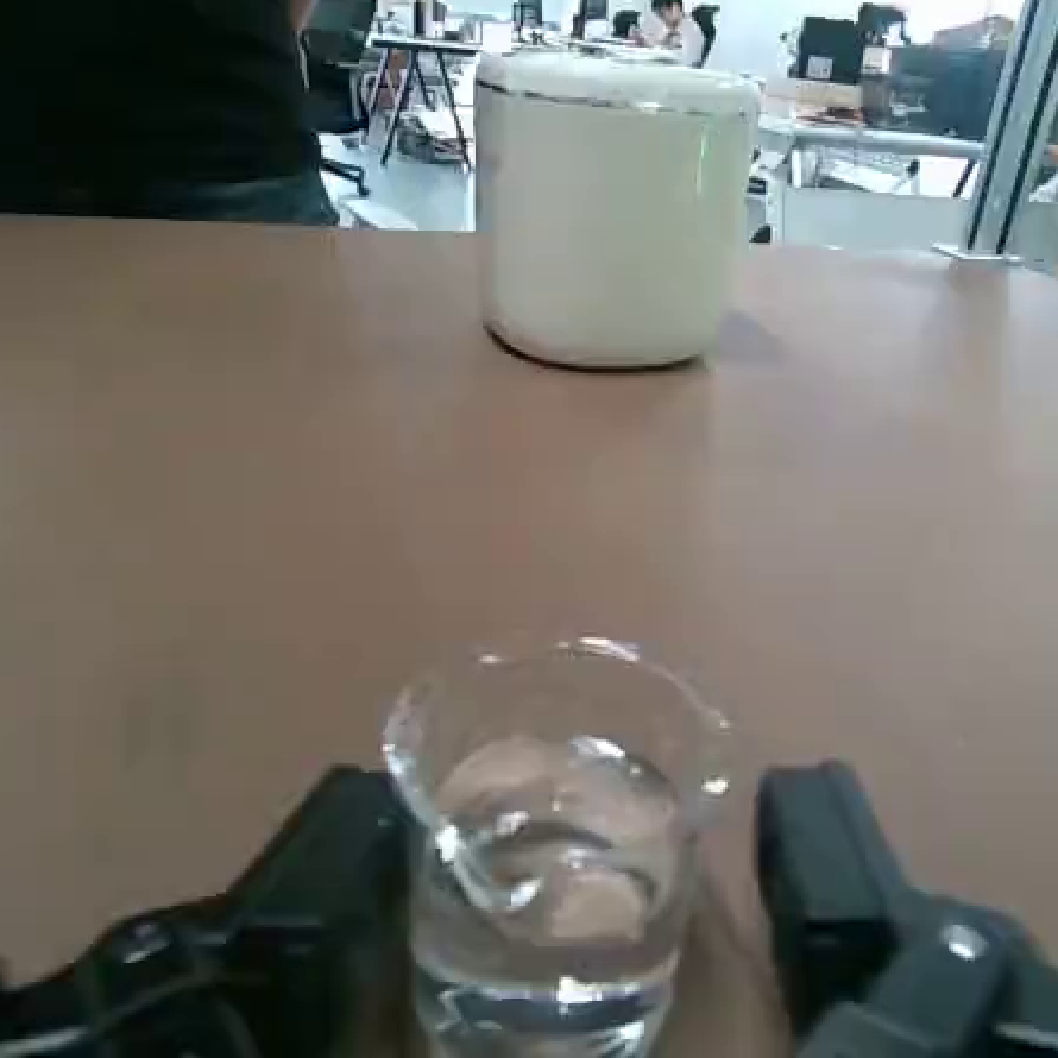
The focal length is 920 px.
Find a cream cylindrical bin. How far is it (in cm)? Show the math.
Location: (614, 165)
Edge pixels: (594, 364), (620, 64)
Size in the image = √((620 − 594)² + (364 − 64)²) = 301 px
Actual size ≈ 13.4 cm
Depth = focal length × actual size / size in the image = 920 × 13.4 / 301 = 41.0 cm
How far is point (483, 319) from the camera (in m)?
0.511
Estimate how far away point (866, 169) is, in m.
4.300
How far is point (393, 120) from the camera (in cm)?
514.3
